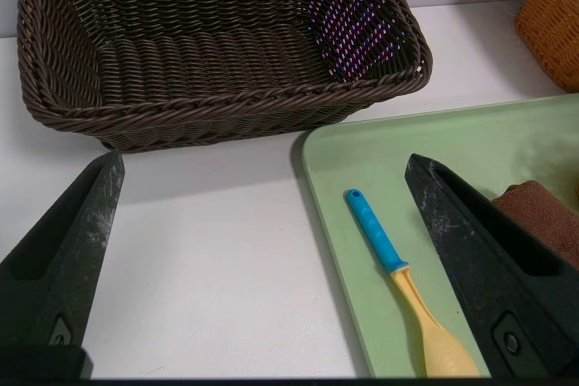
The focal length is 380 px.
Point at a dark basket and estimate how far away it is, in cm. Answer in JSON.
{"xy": [211, 60], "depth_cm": 39.5}
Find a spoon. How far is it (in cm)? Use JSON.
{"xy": [391, 256], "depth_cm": 30.5}
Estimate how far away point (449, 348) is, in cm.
27.6
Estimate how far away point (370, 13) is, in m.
0.342
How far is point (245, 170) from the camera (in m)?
0.349
